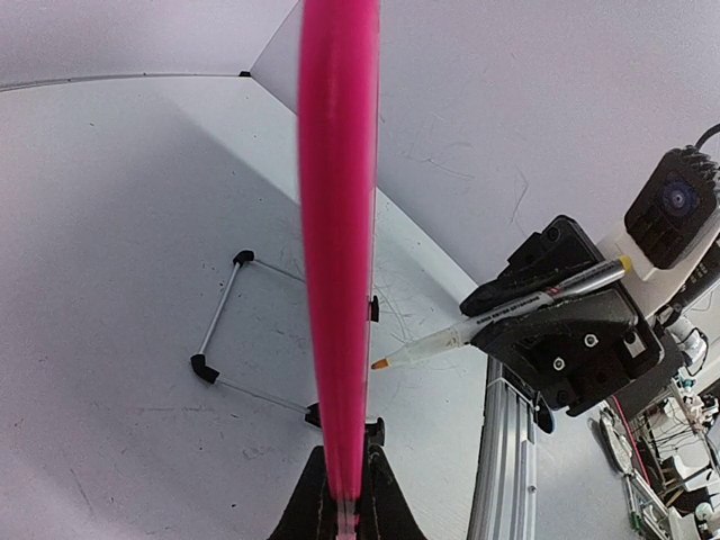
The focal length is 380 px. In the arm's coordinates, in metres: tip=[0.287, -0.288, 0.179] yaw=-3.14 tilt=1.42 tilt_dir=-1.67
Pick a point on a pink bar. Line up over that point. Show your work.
Pink bar: at (339, 53)
Going straight down, the gripper lands at: (183, 537)
Gap right in the image ≈ -0.055 m, ignoring height (the point only appears right of the landing spot because of the viewpoint)
Gap up in the image ≈ -0.011 m, ignoring height (the point only appears above the landing spot because of the viewpoint)
Image right, in the arm's axes = (cos(yaw), sin(yaw)) = (cos(-3.14), sin(-3.14)) = (-1.000, -0.002)
Image up, in the arm's axes = (-sin(yaw), cos(yaw)) = (0.002, -1.000)
Move = gap right * image right + gap up * image up = -0.055 * (-1.000, -0.002) + (-0.011) * (0.002, -1.000) = (0.055, 0.011) m
Target = tip + move = (0.287, -0.288) + (0.055, 0.011) = (0.342, -0.277) m
Distance to move = sqrt(0.055^2 + 0.011^2) = 0.056 m
Lined up already (within 0.02 m)? 0.056 >= 0.02, so no
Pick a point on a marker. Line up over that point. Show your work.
Marker: at (605, 272)
Going straight down, the gripper lands at: (183, 537)
Gap right in the image ≈ 0.099 m
Gap up in the image ≈ 0.079 m
Image right, in the arm's axes = (cos(yaw), sin(yaw)) = (cos(-3.14), sin(-3.14)) = (-1.000, -0.002)
Image up, in the arm's axes = (-sin(yaw), cos(yaw)) = (0.002, -1.000)
Move = gap right * image right + gap up * image up = 0.099 * (-1.000, -0.002) + 0.079 * (0.002, -1.000) = (-0.099, -0.079) m
Target = tip + move = (0.287, -0.288) + (-0.099, -0.079) = (0.188, -0.367) m
Distance to move = sqrt((-0.099)^2 + (-0.079)^2) = 0.127 m
Lined up already (within 0.02 m)? 0.127 >= 0.02, so no
